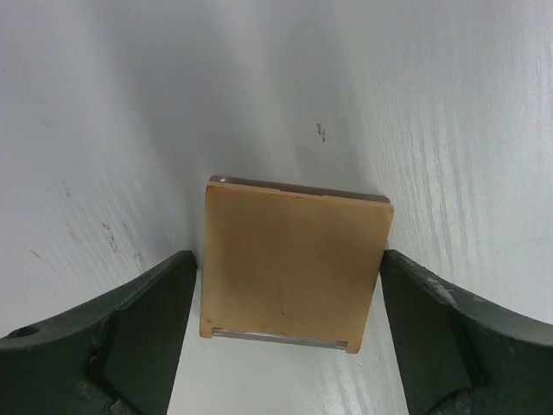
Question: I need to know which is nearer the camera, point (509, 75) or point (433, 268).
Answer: Point (509, 75)

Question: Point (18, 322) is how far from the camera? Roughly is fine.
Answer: 17 centimeters

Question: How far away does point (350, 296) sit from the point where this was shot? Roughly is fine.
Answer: 15 centimeters

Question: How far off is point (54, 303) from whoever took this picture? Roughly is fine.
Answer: 17 centimeters

